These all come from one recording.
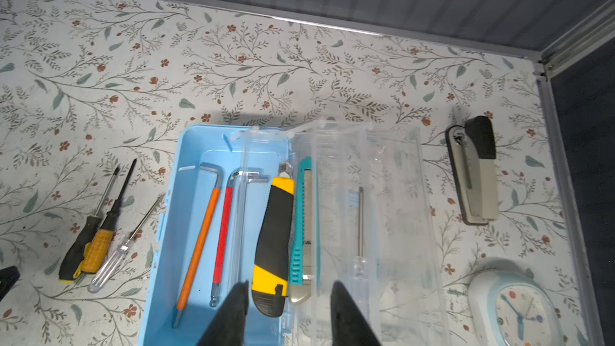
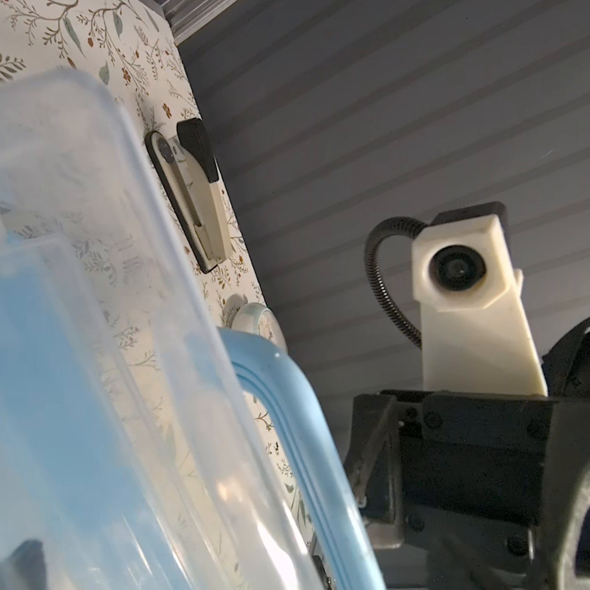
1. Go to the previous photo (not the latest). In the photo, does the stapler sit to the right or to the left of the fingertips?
right
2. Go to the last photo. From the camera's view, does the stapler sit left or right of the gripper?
left
